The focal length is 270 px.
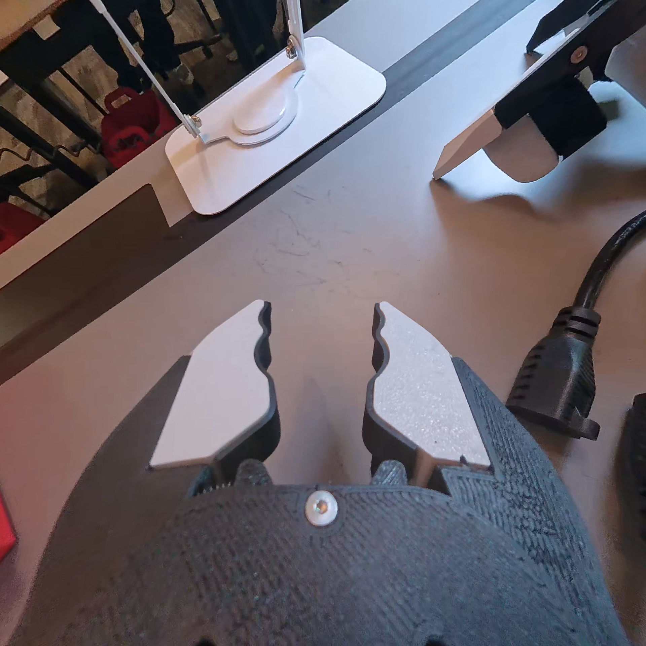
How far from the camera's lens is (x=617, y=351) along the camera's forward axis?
5.72 inches

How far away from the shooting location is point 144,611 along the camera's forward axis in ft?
0.127

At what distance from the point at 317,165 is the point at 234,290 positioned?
0.140 meters

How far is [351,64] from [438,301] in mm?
278

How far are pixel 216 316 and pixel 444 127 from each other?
248 millimetres

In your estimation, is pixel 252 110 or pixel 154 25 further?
pixel 154 25

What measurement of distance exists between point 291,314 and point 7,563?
0.917 ft

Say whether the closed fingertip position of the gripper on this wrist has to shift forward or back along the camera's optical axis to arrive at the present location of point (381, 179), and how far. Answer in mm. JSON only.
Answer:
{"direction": "forward", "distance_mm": 83}

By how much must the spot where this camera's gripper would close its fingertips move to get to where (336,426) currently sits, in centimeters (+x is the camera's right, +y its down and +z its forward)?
(0.9, 7.5, 2.8)

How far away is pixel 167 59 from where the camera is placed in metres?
1.549

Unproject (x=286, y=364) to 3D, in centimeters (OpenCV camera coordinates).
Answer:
(-2.7, 3.0, 19.5)

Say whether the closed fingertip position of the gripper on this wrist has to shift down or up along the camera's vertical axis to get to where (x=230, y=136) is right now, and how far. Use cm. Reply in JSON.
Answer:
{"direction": "up", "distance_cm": 18.9}

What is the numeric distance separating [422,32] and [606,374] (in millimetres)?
350

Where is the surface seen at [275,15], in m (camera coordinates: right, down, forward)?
(-0.264, -1.691, 1.491)

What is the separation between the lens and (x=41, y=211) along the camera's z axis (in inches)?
70.33

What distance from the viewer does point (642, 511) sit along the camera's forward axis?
101mm

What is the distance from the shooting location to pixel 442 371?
3.38 inches

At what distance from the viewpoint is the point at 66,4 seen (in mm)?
956

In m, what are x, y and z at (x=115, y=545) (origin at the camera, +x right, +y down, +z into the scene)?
(-0.037, 0.039, 0.048)

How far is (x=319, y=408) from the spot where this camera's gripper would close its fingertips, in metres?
0.074

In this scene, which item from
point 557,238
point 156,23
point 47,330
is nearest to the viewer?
point 557,238

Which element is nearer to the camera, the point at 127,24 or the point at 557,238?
the point at 557,238

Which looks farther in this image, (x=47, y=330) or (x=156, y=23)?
(x=156, y=23)

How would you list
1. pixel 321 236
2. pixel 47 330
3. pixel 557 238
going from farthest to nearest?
1. pixel 47 330
2. pixel 321 236
3. pixel 557 238

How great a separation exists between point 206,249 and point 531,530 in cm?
27.5

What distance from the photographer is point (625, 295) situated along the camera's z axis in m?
0.153

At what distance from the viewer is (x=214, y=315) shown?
0.746ft
